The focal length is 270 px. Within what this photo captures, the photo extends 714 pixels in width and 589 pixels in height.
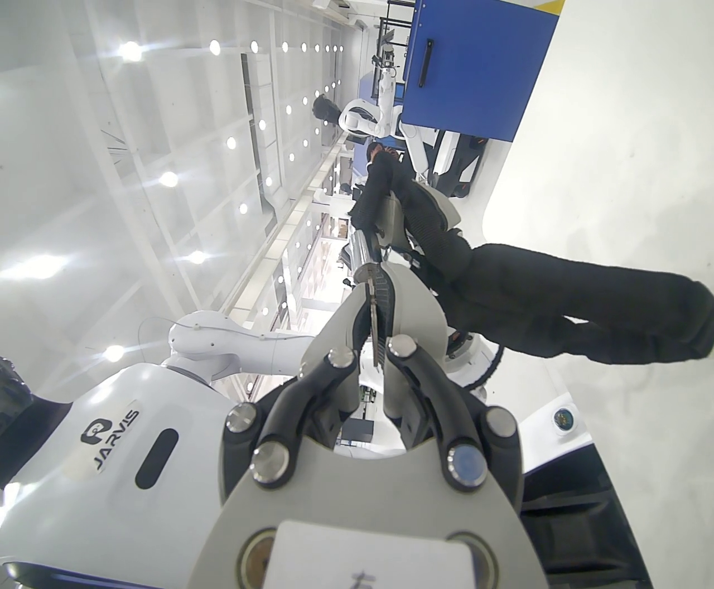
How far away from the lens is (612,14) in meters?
0.30

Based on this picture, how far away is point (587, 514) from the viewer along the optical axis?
526 mm

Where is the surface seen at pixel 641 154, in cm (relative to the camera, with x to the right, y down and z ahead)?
(28.8, -13.0, 25.8)

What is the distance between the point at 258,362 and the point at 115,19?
4.10 m

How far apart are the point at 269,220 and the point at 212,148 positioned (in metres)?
1.79

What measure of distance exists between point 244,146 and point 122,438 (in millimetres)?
5235

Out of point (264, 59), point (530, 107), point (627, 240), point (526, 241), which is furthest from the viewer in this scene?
point (264, 59)

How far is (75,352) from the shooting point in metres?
2.69

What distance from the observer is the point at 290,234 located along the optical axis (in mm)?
5589

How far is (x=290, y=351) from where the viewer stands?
496 millimetres

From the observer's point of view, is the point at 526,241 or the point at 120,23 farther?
the point at 120,23

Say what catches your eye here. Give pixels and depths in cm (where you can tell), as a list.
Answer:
- flat silver key (374, 321): 11.6 cm
- silver metal padlock (361, 253)

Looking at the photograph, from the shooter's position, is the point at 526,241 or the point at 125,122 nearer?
the point at 526,241

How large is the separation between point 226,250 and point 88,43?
303.8 cm

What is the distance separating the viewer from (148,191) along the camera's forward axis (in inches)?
126.30

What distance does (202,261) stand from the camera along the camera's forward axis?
4.25 metres

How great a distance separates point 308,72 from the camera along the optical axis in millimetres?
5499

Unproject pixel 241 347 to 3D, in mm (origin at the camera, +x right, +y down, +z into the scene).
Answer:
(-221, 123, 499)
